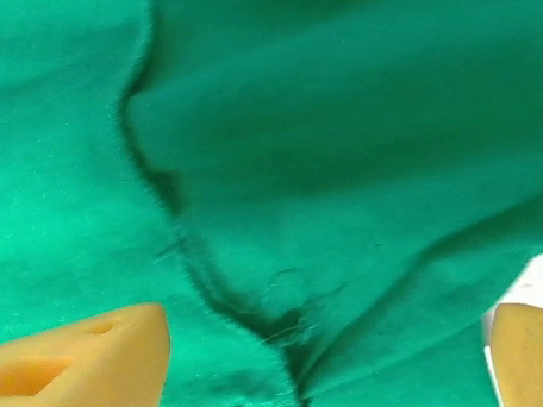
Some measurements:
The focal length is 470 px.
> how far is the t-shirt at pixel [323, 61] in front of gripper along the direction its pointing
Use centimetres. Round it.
Roughly 6cm ahead of the tips.
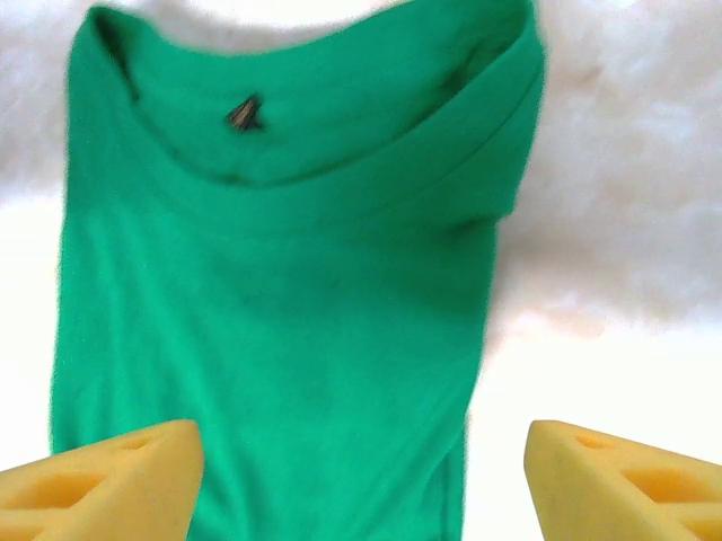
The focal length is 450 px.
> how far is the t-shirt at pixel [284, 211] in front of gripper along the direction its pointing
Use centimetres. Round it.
Roughly 10cm ahead of the tips.
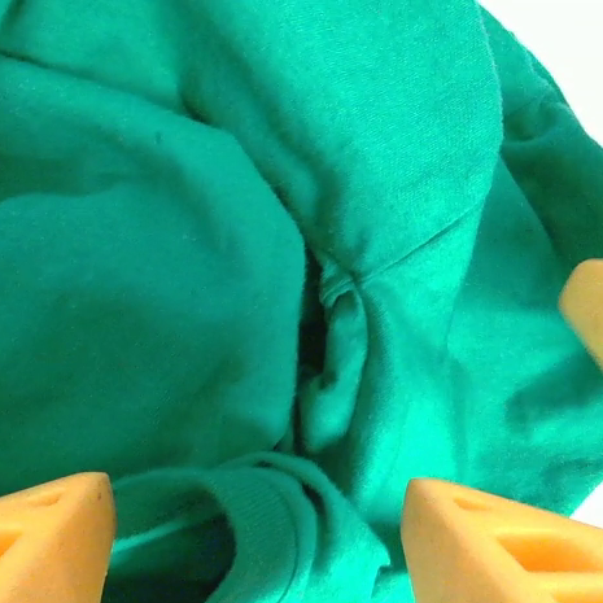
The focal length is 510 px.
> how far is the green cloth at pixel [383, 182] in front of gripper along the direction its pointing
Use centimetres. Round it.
Roughly 6cm ahead of the tips.
